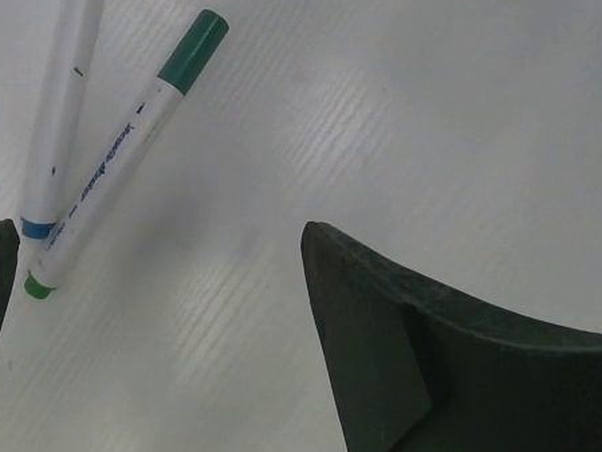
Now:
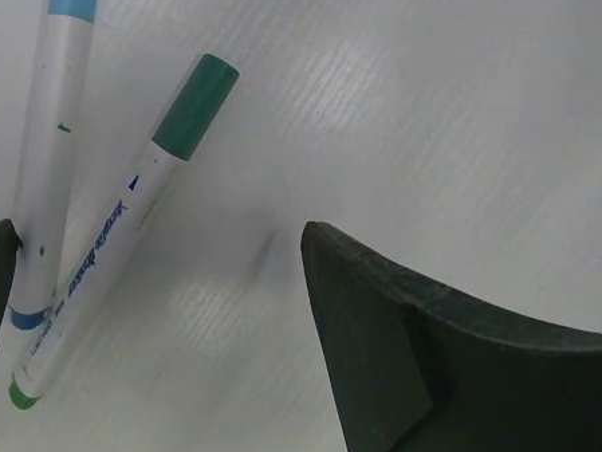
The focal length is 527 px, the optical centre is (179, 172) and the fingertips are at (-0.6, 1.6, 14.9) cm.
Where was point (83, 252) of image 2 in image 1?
[94, 166]
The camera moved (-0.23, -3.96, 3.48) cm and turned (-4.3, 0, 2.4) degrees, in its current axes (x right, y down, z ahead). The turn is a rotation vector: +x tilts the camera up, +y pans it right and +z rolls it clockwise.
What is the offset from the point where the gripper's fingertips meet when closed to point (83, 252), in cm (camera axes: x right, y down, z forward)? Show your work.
In image 1: (94, 166)
Lens distortion: small
Without the rotation = (94, 166) rotated by (4.3, 0, -2.4) degrees = (93, 130)
Disparity in y = 130 - 252 = -122 px
Pixels from centre = 130 - 172 = -42 px
Depth = (focal length * move down - pixels from centre * move ahead) / disparity = (527 * (-3.96) - (-42) * 3.48) / (-122) = (-2086.92 - (-146.16)) / (-122) = -1940.76 / (-122) = 15.9 cm
Right of the camera = (x - centre x) * depth / focal length = (83 - 179) * 15.9 / 527 = -2.9 cm
Down from the camera = (y - centre y) * depth / focal length = (252 - 172) * 15.9 / 527 = 2.4 cm
Offset = (right, down, depth) - fingertips = (-2.9, 2.4, 15.9) - (-0.6, 1.6, 14.9) = (-2.3, 0.8, 1.0) cm
Between the fingers? maybe
